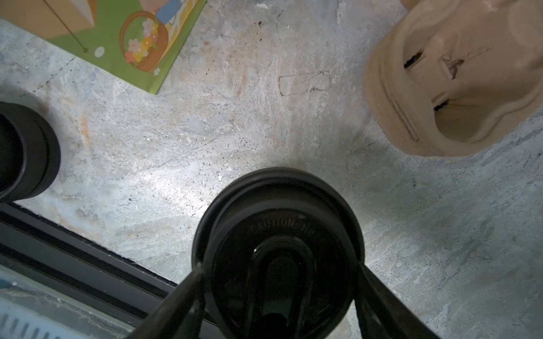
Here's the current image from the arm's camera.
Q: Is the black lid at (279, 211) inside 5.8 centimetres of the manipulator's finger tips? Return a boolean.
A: true
